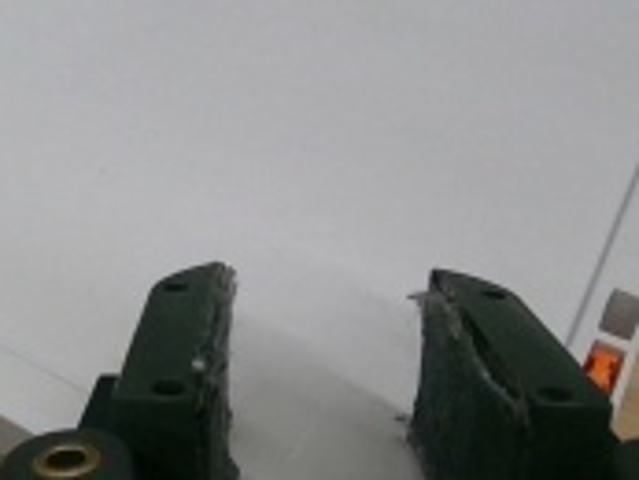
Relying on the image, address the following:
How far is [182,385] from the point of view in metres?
0.073

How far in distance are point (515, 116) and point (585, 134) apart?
14 mm

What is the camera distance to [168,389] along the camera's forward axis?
73 millimetres

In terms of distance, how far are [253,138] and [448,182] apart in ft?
0.131

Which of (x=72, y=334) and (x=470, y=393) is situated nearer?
(x=470, y=393)

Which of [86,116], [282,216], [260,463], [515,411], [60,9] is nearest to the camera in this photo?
[515,411]

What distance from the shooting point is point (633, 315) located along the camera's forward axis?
111 millimetres

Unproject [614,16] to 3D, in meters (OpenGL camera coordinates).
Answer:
(0.070, 0.053, -0.202)

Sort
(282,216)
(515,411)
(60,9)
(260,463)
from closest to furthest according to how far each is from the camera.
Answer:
1. (515,411)
2. (260,463)
3. (282,216)
4. (60,9)

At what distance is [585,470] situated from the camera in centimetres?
7.2

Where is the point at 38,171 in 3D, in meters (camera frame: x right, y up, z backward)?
(-0.053, 0.013, -0.148)

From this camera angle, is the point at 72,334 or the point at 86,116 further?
the point at 86,116

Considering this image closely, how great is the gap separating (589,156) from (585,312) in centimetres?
5.5

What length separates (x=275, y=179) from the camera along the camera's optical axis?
0.151 m

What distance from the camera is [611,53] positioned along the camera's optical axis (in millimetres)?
190

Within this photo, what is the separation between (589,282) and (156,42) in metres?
0.112

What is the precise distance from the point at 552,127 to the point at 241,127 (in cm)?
6.3

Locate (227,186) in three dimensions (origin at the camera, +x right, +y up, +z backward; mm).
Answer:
(-17, 10, -148)

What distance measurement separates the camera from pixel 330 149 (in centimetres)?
16.1

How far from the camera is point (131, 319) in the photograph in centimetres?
11.3

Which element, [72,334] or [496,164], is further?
[496,164]

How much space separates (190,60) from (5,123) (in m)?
0.043

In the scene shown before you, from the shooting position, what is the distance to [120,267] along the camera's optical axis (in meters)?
0.124
